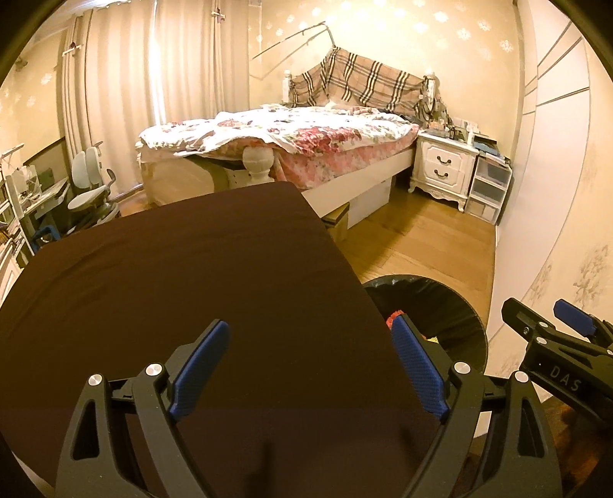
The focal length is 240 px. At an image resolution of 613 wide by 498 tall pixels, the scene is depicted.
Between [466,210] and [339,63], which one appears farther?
[339,63]

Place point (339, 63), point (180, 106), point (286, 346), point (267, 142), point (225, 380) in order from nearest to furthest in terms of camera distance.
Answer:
point (225, 380) < point (286, 346) < point (267, 142) < point (339, 63) < point (180, 106)

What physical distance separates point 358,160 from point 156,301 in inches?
42.98

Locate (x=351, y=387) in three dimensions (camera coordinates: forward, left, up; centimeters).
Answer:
(14.8, -3.3, -10.0)

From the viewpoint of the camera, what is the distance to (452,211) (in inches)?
65.05

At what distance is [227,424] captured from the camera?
0.408 feet

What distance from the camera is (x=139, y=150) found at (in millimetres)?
1517

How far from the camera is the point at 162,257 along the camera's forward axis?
280 mm

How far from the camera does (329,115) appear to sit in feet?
4.795

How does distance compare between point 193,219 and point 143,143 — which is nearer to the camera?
point 193,219

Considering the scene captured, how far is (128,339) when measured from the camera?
17.3 centimetres

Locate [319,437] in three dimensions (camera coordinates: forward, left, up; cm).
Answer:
(11.9, -0.9, -12.4)

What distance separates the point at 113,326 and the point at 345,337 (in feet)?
0.801

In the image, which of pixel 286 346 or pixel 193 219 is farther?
pixel 193 219

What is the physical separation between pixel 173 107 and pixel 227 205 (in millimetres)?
2735

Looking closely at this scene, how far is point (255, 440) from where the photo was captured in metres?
0.116

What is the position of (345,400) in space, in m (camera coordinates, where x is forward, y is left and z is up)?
(0.140, -0.028, -0.107)

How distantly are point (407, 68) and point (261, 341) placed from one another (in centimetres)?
250.3

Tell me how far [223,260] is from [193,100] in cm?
297.7

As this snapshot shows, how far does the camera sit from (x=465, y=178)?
150.4cm

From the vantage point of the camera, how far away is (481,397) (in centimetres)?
4.9

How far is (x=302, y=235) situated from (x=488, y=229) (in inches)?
72.60

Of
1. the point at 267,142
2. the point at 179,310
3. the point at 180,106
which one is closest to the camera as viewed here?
the point at 179,310
